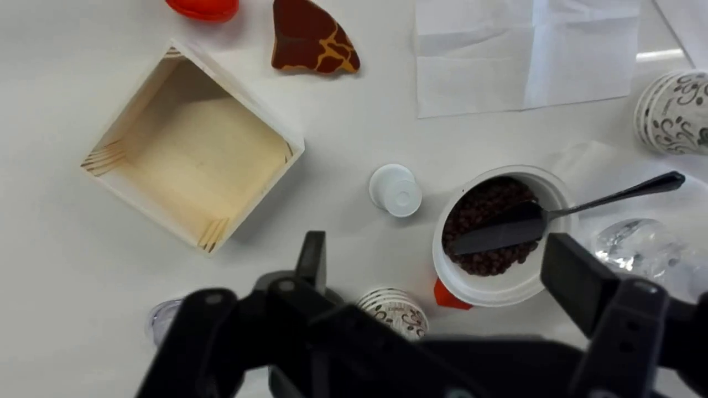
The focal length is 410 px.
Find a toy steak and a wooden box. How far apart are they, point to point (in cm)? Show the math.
Toy steak: at (315, 38), depth ≈ 36.8 cm
Wooden box: at (193, 149), depth ≈ 39.3 cm
Offset across the image ≈ 15.5 cm
Depth offset = 39.3 − 36.8 = 2.5 cm
Total distance = √(offset across the image² + depth offset²) = √(15.5² + 2.5²) = 15.7 cm
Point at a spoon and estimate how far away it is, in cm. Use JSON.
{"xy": [503, 237], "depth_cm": 44.5}
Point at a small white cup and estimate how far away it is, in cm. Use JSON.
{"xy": [395, 191], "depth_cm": 38.8}
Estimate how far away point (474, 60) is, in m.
0.40
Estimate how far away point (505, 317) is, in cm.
51.3
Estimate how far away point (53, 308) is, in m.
0.43
